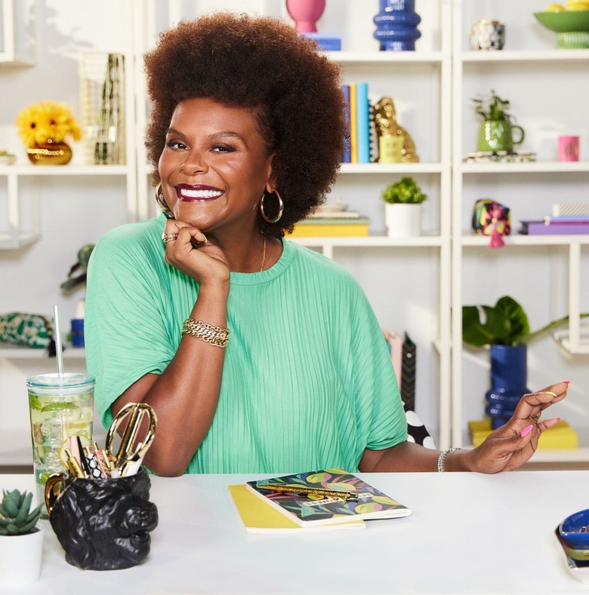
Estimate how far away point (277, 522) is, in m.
1.058
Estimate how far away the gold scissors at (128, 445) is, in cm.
96.7
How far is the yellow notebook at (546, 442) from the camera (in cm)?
303.9
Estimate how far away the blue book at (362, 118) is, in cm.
299.8
